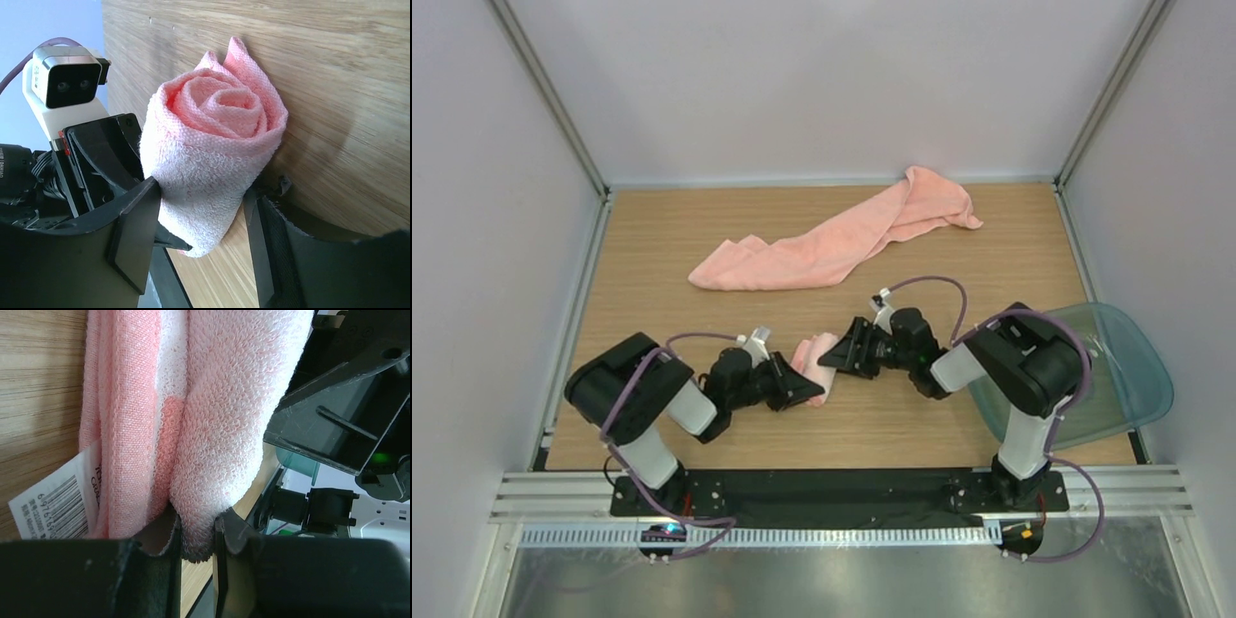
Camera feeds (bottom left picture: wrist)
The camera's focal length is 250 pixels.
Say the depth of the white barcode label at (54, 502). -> 8.4 centimetres
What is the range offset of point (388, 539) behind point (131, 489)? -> 28.3 centimetres
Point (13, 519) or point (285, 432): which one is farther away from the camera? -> point (285, 432)
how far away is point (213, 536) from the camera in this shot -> 10.5 centimetres
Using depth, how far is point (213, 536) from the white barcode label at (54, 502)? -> 6.0 centimetres
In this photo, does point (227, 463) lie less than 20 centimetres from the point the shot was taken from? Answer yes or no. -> yes
